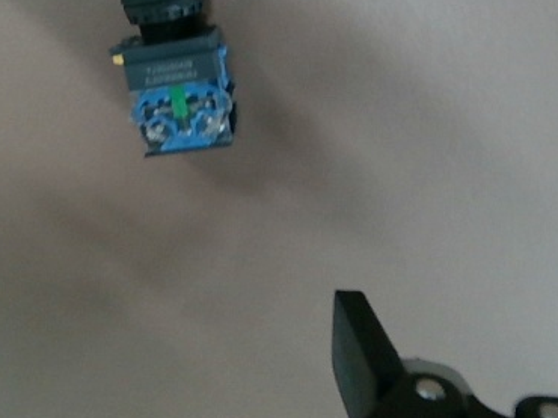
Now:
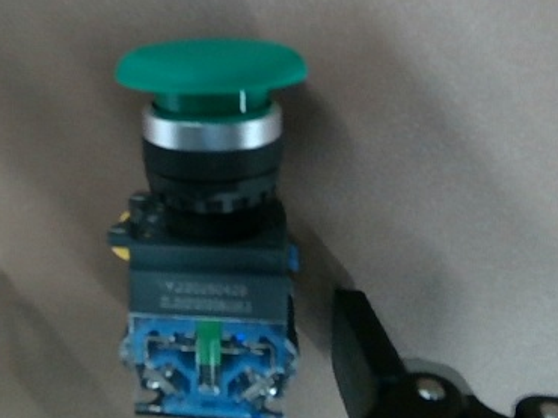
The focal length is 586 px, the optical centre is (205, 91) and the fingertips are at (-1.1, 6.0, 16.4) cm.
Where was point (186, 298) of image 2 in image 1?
[159, 75]
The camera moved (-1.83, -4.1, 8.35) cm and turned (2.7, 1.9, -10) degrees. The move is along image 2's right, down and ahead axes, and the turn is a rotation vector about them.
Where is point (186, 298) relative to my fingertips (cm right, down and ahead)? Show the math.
Same point in image 1: (159, 75)
Lens distortion: small
Corrected for the turn = (159, 75) rotated by (-2.7, -1.9, 10) degrees = (141, 93)
Shift in y = 93 - 298 = -205 px
Pixels from centre = 93 - 91 = 2 px
Depth = (focal length · move down - pixels from centre · move ahead) / shift = (586 · (-4.1) - 2 · 8.35) / (-205) = (-2402.6 - 16.7) / (-205) = -2419.3 / (-205) = 11.8 cm
Right of the camera = (x - centre x) · depth / focal length = (186 - 205) · 11.8 / 586 = -0.4 cm
Down from the camera = (y - centre y) · depth / focal length = (298 - 91) · 11.8 / 586 = 4.2 cm
From the fingertips = (right, down, depth) - fingertips = (-0.4, 4.2, 11.8) - (-1.1, 6.0, 16.4) = (0.7, -1.8, -4.6) cm
Would the fingertips close on that exact spot? no
